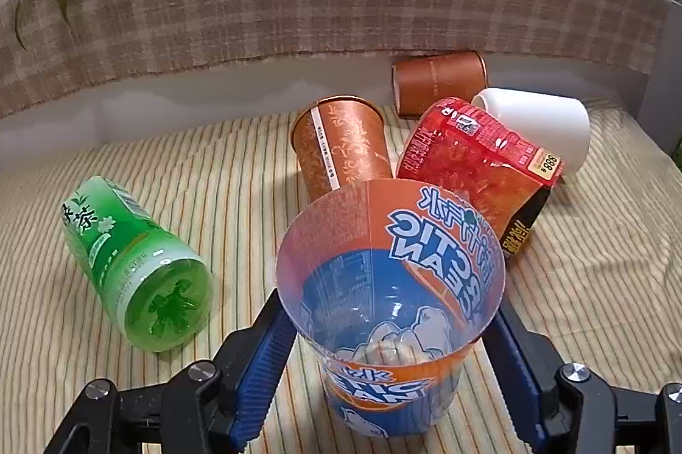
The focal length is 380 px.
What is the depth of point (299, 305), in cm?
10.7
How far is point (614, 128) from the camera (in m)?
0.402
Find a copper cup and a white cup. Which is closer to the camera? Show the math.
Copper cup: at (340, 136), depth ≈ 24.0 cm
White cup: at (556, 125), depth ≈ 28.3 cm
Depths: 24.0 < 28.3
Answer: copper cup
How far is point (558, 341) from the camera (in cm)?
22.0
